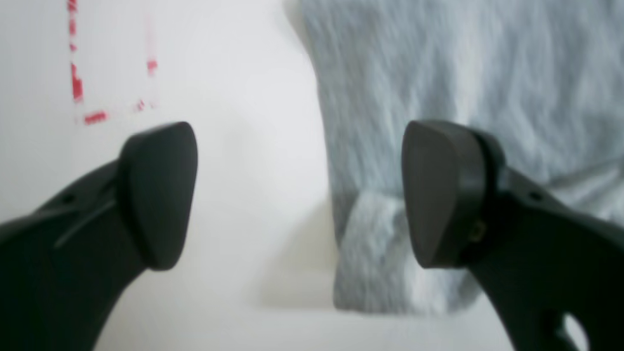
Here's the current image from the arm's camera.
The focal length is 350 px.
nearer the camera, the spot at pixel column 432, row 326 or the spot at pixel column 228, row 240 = spot at pixel column 432, row 326
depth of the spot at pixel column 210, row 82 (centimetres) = 28.5
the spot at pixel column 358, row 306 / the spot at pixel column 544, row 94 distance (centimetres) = 18.3
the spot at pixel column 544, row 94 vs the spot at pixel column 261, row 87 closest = spot at pixel column 544, row 94
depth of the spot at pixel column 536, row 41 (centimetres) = 23.1
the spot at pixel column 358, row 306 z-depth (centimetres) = 22.6
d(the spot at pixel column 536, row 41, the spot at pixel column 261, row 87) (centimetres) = 19.8
